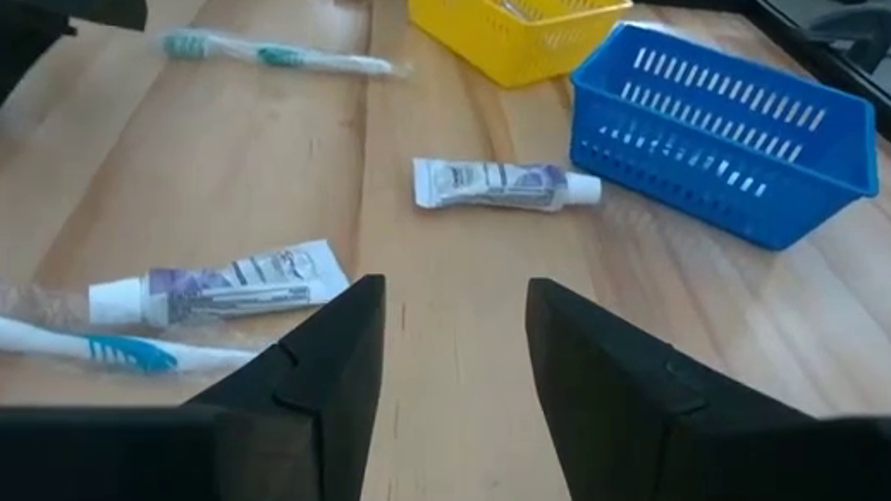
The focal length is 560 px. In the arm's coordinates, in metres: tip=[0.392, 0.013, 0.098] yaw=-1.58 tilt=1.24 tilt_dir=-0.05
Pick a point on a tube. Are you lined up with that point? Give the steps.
Tube: at (540, 188)
Going straight down, the gripper lands: below the image
Error right in the image ≈ 0.065 m
Error up in the image ≈ 0.157 m
Image right, in the arm's axes = (cos(yaw), sin(yaw)) = (cos(-1.58), sin(-1.58)) = (-0.009, -1.000)
Image up, in the arm's axes = (-sin(yaw), cos(yaw)) = (1.000, -0.009)
Move = error right * image right + error up * image up = 0.065 * (-0.009, -1.000) + 0.157 * (1.000, -0.009) = (0.156, -0.066) m
New position = tip + move = (0.392, 0.013) + (0.156, -0.066) = (0.548, -0.053) m
Distance to move = sqrt(0.156^2 + (-0.066)^2) = 0.169 m
Lined up (within 0.02 m)? 0.169 >= 0.02, so no
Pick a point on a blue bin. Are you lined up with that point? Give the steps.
Blue bin: at (792, 169)
Going straight down, the gripper lands: below the image
Error right in the image ≈ 0.175 m
Error up in the image ≈ 0.140 m
Image right, in the arm's axes = (cos(yaw), sin(yaw)) = (cos(-1.58), sin(-1.58)) = (-0.009, -1.000)
Image up, in the arm's axes = (-sin(yaw), cos(yaw)) = (1.000, -0.009)
Move = error right * image right + error up * image up = 0.175 * (-0.009, -1.000) + 0.140 * (1.000, -0.009) = (0.138, -0.176) m
New position = tip + move = (0.392, 0.013) + (0.138, -0.176) = (0.530, -0.163) m
Distance to move = sqrt(0.138^2 + (-0.176)^2) = 0.224 m
Lined up (within 0.02 m)? 0.224 >= 0.02, so no
